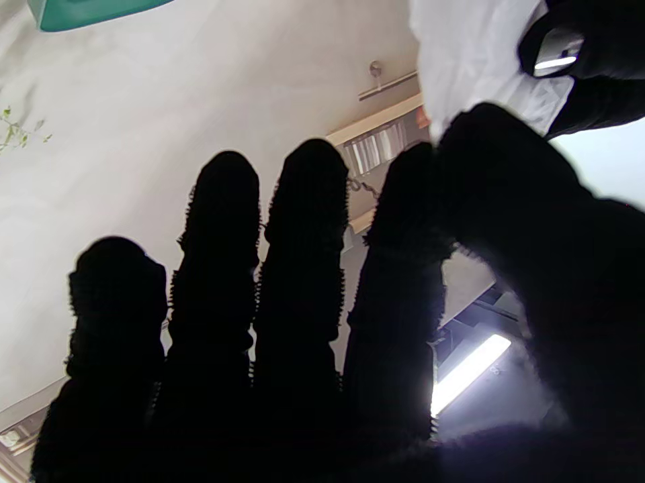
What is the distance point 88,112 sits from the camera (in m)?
0.527

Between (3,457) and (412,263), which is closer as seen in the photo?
(412,263)

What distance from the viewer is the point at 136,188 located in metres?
0.601

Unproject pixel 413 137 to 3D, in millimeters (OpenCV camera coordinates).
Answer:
(205, -238, 868)

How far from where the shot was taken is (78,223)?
0.565 m

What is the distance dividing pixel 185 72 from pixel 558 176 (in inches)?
25.53

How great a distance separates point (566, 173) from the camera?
0.229ft

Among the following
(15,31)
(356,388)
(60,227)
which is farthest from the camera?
(60,227)

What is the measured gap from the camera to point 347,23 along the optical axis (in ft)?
2.357

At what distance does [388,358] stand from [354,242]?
734 millimetres

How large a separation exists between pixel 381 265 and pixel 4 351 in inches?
28.29

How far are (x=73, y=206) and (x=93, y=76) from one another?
20.5 cm

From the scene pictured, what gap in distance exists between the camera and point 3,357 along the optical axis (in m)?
0.549

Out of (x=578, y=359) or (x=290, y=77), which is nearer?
(x=578, y=359)

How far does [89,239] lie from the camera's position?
1.907ft

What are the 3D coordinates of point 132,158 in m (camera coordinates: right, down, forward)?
(-0.319, -0.139, 0.583)

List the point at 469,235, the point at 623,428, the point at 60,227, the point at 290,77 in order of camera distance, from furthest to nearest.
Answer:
1. the point at 290,77
2. the point at 60,227
3. the point at 469,235
4. the point at 623,428

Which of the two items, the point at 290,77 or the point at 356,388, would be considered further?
the point at 290,77

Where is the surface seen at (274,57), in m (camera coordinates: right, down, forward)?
(-0.089, -0.337, 0.662)

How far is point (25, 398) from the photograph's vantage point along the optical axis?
0.584 metres

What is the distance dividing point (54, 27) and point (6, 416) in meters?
0.633

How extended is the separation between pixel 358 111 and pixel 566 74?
67.4 cm

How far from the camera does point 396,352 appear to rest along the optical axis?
10.0 centimetres
